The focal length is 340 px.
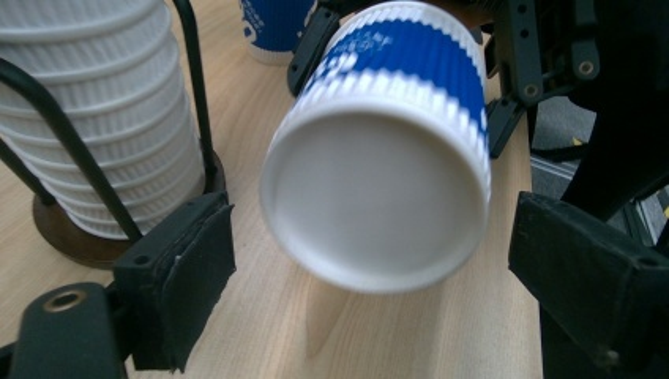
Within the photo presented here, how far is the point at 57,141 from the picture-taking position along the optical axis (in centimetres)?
12.9

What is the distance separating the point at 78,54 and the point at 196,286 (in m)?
0.090

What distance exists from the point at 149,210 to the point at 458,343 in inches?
7.22

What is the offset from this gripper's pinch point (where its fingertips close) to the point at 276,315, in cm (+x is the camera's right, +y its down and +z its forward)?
(-4.2, 6.3, 7.6)

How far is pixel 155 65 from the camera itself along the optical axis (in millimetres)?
135

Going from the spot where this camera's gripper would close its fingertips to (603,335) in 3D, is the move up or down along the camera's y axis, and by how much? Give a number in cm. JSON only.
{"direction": "down", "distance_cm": 2.2}

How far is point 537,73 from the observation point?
0.427ft

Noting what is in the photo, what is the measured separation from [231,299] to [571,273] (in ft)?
0.541

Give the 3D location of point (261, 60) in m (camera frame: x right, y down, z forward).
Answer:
(-0.070, -0.124, 0.329)

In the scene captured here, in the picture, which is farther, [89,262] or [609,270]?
[89,262]

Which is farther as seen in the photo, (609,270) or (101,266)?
(101,266)

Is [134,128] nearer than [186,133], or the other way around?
[134,128]

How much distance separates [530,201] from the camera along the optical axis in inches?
3.39

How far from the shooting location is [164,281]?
0.211 ft

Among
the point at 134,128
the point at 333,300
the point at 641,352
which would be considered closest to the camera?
the point at 641,352

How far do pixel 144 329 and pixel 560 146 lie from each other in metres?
1.592

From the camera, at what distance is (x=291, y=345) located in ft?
0.588

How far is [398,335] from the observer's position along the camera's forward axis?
7.48 inches

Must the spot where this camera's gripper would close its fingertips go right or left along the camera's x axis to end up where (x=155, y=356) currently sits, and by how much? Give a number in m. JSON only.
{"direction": "left", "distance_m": 0.046}

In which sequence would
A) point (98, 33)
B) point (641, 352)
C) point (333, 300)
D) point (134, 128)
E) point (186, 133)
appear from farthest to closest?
point (333, 300) > point (186, 133) > point (134, 128) > point (98, 33) > point (641, 352)

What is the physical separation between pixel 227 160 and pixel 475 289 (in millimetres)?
191

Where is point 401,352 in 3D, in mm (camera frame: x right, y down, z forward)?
(37, 89, 185)

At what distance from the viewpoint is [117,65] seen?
11.9cm

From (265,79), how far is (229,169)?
11.3 centimetres

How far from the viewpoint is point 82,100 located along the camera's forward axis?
0.391 ft

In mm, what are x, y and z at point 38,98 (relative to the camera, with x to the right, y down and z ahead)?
(-92, -28, 106)

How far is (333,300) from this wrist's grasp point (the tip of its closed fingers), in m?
0.103
